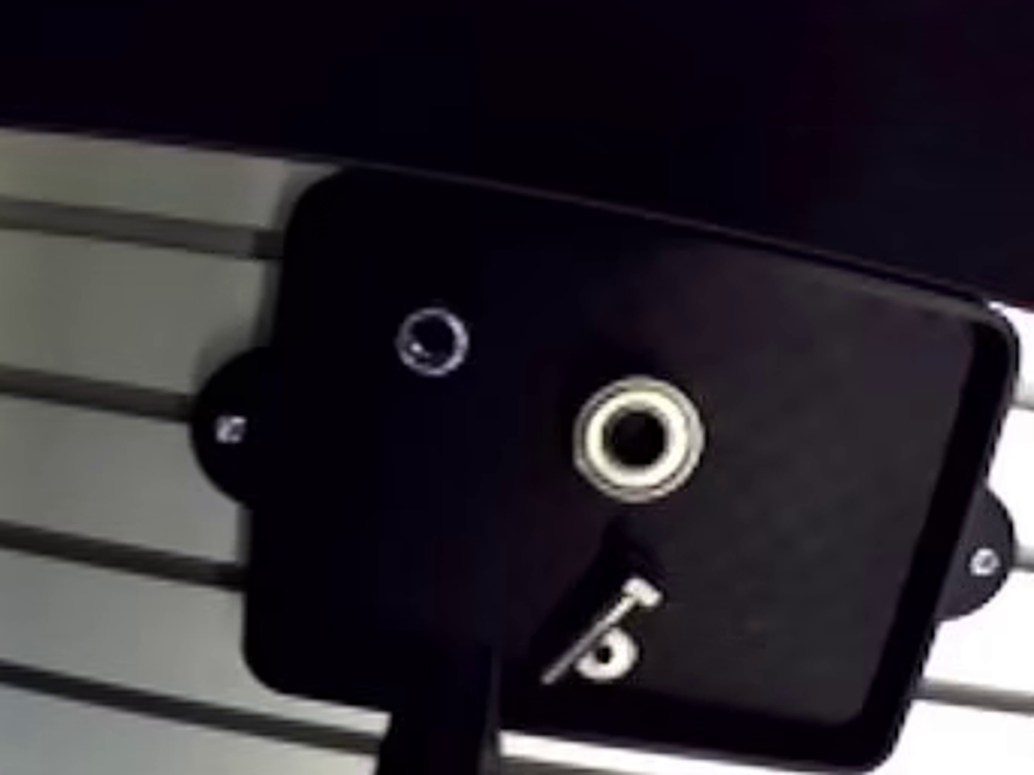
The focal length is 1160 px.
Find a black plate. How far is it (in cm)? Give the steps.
Location: (435, 529)
Edge pixels: (199, 406), (956, 541)
Span in pixels = √((956 − 199)² + (541 − 406)²) = 769 px
Physical span ≈ 21.9 cm
Depth = focal length × physical span / span in pixels = 1160 × 21.9 / 769 = 33.0 cm
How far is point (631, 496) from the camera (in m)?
0.314
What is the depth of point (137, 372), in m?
0.312
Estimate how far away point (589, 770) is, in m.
0.368
